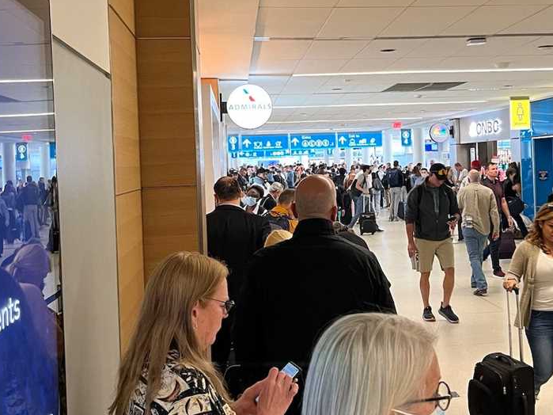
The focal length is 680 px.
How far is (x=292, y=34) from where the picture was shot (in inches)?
309

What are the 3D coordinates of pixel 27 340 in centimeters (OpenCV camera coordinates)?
(-54, 29, 158)

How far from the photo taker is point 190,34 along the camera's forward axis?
12.5 feet

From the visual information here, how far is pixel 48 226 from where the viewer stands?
70.2 inches

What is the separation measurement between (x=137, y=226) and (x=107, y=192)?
834mm

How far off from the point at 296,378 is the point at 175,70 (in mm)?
1845

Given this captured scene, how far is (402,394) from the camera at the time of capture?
1.32 meters

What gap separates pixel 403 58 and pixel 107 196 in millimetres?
7962

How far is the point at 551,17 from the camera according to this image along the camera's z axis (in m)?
7.06

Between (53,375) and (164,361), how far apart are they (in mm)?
275

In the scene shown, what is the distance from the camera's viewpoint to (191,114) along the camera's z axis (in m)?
3.80

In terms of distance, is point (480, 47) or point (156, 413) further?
point (480, 47)

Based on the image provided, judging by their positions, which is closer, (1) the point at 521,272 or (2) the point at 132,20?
(2) the point at 132,20

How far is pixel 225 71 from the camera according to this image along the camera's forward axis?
1060 cm

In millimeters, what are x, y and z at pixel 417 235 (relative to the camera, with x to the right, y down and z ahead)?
(1623, 322, 7736)

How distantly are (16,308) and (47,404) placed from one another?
0.39m

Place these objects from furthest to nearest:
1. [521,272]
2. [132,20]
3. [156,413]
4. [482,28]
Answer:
[482,28], [521,272], [132,20], [156,413]

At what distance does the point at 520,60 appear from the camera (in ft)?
34.9

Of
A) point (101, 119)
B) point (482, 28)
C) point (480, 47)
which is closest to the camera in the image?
point (101, 119)

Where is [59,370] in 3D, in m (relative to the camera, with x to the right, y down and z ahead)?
(-0.56, 0.42, 1.89)

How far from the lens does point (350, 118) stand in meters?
27.2

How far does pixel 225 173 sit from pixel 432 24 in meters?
8.15

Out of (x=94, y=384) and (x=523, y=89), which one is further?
(x=523, y=89)
